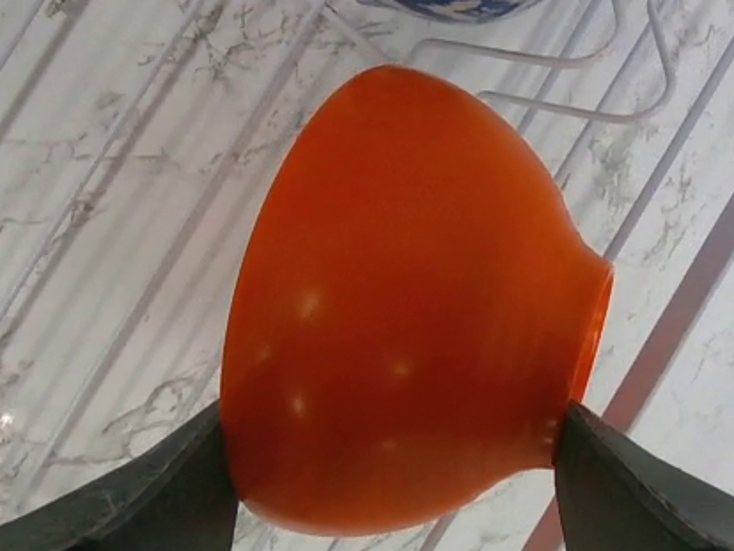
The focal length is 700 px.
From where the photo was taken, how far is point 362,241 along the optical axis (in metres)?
0.120

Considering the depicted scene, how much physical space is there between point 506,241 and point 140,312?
0.472 feet

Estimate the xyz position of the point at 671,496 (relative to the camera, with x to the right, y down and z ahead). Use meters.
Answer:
(0.040, 0.029, 0.087)

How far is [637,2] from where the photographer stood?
0.287 metres

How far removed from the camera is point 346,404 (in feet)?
0.382

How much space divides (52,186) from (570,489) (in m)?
0.169

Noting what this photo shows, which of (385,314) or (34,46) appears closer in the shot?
(385,314)

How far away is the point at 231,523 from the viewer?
131 mm

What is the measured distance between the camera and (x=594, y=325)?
137 mm

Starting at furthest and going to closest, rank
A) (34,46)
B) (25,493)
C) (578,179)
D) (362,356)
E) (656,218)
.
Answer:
(656,218), (578,179), (25,493), (34,46), (362,356)

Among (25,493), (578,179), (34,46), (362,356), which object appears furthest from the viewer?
(578,179)

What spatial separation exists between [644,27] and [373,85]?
20.5 cm

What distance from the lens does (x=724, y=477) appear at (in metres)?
0.388

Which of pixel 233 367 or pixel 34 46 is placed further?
pixel 34 46

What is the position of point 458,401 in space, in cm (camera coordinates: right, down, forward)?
(1.6, 2.2, 12.1)

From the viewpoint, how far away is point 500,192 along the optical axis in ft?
0.418

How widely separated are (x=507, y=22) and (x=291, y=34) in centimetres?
8.5

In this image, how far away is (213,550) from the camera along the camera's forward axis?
0.120 m

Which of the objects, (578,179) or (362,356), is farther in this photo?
(578,179)

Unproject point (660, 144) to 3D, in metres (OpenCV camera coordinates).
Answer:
(0.132, -0.059, 0.309)

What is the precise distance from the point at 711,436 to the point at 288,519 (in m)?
0.326

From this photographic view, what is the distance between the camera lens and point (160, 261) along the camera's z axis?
0.748 feet

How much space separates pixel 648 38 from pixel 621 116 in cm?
3.5
